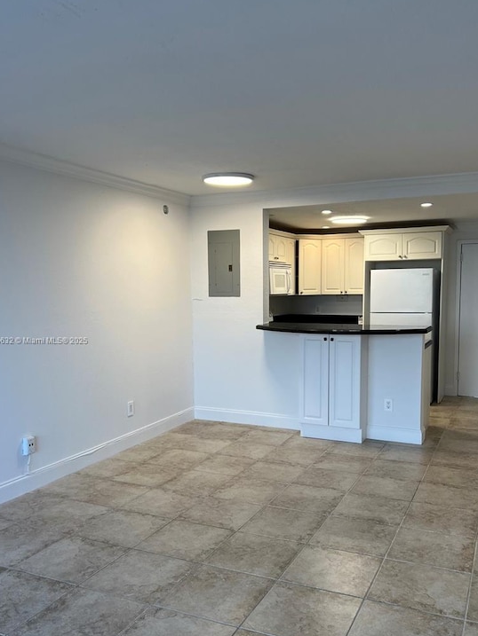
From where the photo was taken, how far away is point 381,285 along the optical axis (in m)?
6.29

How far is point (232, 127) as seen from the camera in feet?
9.94

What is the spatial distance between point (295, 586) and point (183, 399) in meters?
3.18

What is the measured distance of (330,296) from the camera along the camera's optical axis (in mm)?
7460

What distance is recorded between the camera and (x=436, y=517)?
10.4 ft

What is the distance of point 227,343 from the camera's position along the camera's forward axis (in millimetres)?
5442

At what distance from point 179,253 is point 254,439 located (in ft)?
6.34

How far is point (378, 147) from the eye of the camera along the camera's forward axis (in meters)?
3.48

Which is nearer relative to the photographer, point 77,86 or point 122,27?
point 122,27

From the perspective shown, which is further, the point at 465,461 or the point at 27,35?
the point at 465,461

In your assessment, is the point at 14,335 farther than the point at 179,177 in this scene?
No

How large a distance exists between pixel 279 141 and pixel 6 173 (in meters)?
1.74

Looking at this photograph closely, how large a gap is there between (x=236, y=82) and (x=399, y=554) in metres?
2.40

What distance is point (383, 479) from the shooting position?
3.81 metres

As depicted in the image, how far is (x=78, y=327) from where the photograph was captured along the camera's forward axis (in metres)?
4.15

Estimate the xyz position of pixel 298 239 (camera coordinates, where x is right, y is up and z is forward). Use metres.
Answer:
(0.77, 1.02, 7.09)

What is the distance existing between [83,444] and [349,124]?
9.78 ft

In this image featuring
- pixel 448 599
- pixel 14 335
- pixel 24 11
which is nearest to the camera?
pixel 24 11

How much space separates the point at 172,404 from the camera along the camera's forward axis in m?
5.31

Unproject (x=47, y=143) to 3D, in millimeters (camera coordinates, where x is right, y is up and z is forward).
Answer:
(-1164, 1062, 3399)

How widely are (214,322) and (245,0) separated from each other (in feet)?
12.9

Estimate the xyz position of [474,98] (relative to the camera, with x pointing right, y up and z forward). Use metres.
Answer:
(1.10, 1.03, 2.56)

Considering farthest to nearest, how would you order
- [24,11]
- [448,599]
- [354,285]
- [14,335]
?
[354,285] > [14,335] > [448,599] > [24,11]
